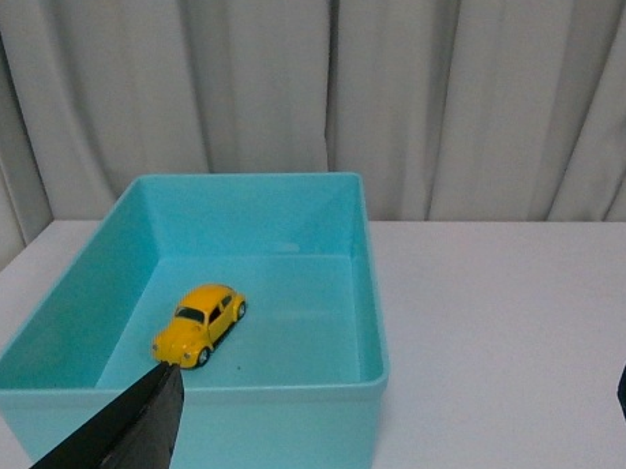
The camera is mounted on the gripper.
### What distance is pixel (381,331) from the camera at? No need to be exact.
32 cm

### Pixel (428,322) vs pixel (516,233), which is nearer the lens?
pixel (428,322)

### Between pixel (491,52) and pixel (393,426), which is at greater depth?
pixel (491,52)

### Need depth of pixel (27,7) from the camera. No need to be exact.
54 cm

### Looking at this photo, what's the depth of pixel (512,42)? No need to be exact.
55 cm

